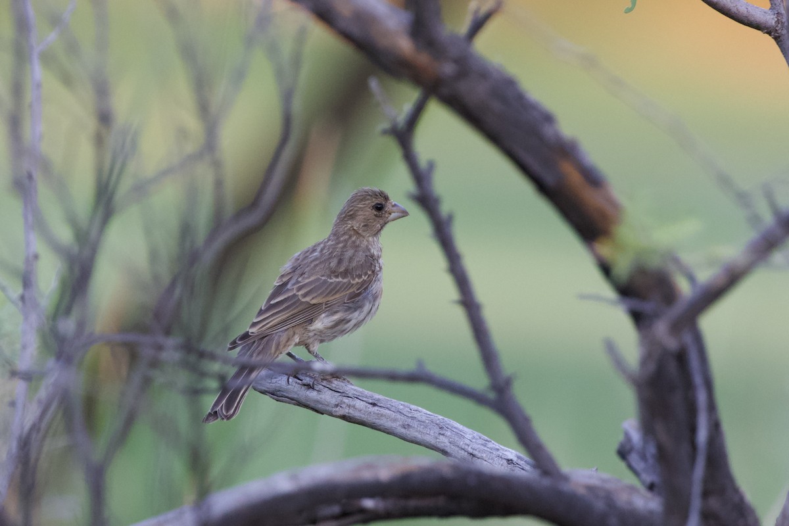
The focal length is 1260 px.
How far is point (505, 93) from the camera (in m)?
0.330
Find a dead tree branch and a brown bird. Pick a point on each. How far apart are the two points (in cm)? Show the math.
Dead tree branch: at (390, 419), depth ≈ 50.5 cm
Brown bird: at (316, 295), depth ≈ 60.8 cm
Offset in the image plane ≈ 5.9 cm
Depth offset = 60.8 − 50.5 = 10.3 cm
Straight-line distance = √(offset in the image plane² + depth offset²) = √(5.9² + 10.3²) = 11.9 cm
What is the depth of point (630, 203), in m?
0.330
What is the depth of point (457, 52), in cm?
32.8
